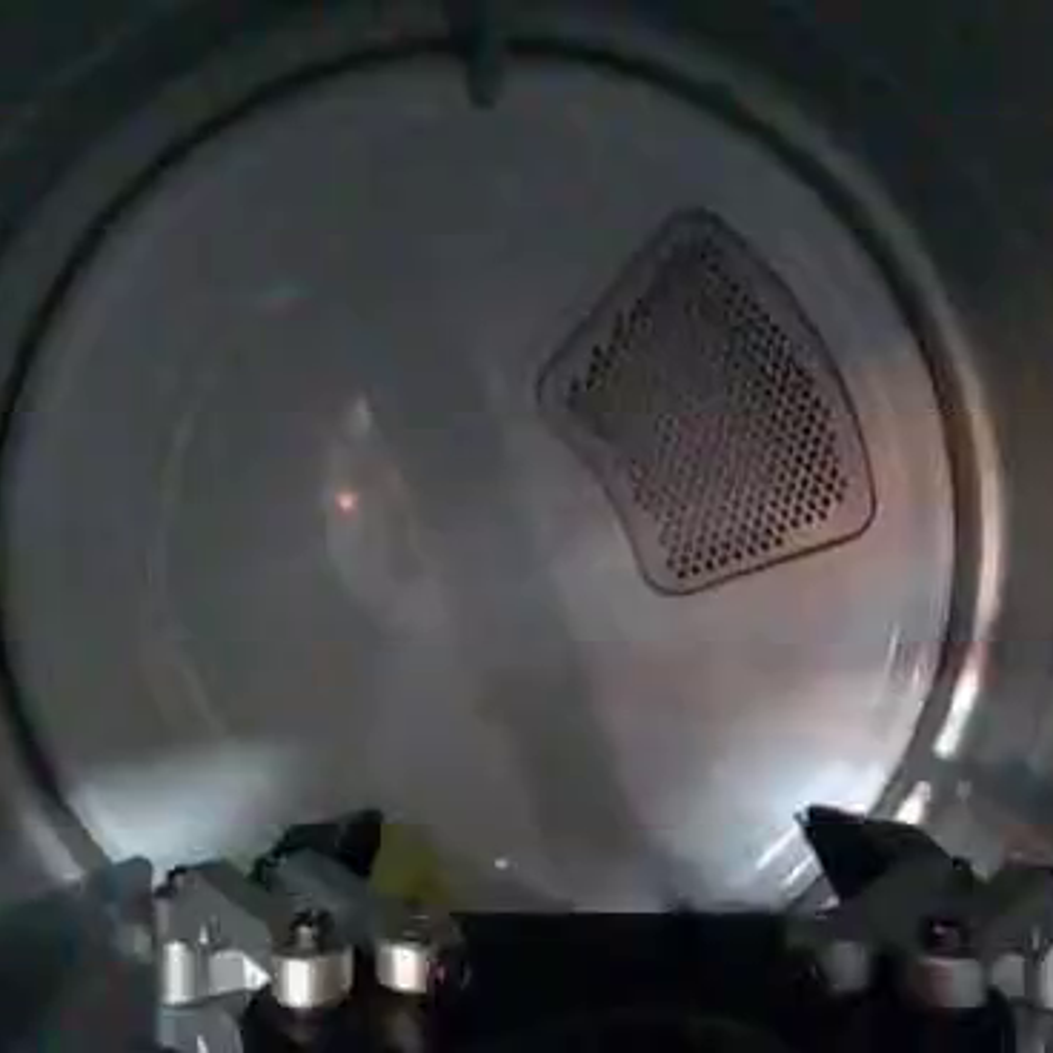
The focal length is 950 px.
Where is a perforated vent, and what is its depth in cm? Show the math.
Location: (711, 402)
Opposite edges: (621, 275), (793, 555)
Size in pixels = sqrt((793 - 621)**2 + (555 - 275)**2) = 329 px
Physical size ~ 22.1 cm
Distance = focal length * physical size / size in pixels = 950 * 22.1 / 329 = 63.8 cm
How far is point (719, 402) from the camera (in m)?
0.628
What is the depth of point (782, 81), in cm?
55.7
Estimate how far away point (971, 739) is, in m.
0.644
